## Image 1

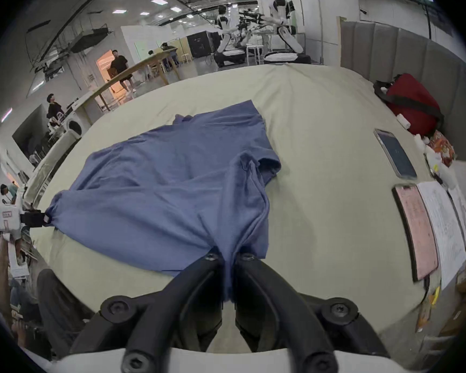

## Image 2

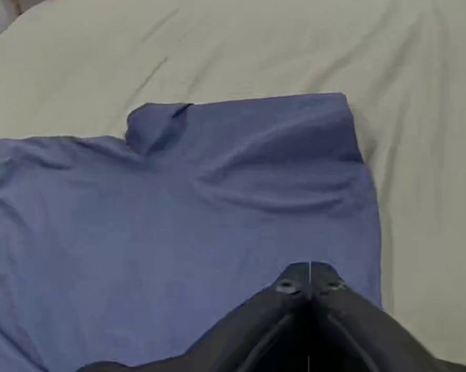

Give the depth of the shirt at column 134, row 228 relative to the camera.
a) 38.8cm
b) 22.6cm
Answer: b
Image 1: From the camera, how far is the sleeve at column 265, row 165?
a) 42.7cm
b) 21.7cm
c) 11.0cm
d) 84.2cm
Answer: b
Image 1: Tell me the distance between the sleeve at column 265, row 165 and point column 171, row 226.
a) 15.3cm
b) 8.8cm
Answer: a
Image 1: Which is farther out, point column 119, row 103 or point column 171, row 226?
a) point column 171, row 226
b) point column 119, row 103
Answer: b
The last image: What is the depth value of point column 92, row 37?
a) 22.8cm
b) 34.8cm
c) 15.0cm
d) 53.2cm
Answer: d
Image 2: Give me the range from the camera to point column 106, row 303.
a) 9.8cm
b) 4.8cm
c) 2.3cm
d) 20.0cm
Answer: d
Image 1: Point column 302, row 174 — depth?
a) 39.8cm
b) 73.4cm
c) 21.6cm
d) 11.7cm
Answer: c
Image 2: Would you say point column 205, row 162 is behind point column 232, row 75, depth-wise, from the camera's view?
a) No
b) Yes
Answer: a
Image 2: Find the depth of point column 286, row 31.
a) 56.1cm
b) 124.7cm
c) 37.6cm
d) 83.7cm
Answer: c
